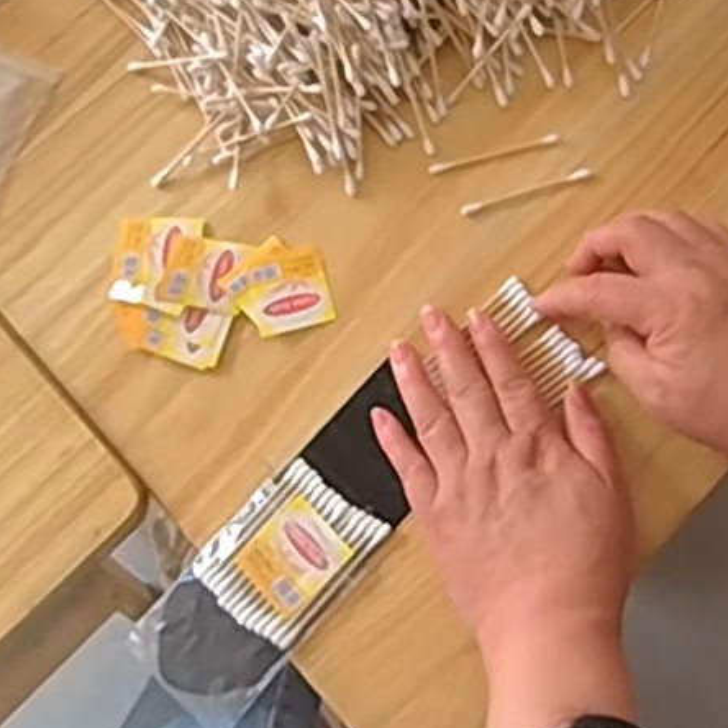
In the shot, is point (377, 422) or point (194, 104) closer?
point (377, 422)

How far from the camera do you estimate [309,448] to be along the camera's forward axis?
1.729ft

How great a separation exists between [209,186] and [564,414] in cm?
22.8

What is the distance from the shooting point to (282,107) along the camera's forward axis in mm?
554

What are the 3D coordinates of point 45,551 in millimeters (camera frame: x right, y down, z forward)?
(-150, 87, 536)

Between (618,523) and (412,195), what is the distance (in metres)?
0.20

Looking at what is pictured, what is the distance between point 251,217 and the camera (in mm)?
563

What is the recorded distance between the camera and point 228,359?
0.55 meters

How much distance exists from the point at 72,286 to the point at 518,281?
23.5 centimetres

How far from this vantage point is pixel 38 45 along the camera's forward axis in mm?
609

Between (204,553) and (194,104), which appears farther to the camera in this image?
(194,104)

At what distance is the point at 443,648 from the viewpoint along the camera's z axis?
19.60 inches

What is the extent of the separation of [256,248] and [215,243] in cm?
2.2

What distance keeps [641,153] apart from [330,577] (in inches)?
10.52

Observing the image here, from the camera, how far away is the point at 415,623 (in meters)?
0.50

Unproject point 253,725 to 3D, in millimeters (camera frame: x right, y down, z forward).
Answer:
(-50, 169, 532)

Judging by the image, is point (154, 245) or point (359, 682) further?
point (154, 245)

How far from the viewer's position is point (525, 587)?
1.489ft

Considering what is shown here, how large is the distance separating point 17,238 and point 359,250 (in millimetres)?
186

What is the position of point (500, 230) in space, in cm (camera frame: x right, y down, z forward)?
(7.2, -7.0, 54.0)

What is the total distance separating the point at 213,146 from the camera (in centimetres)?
57.4
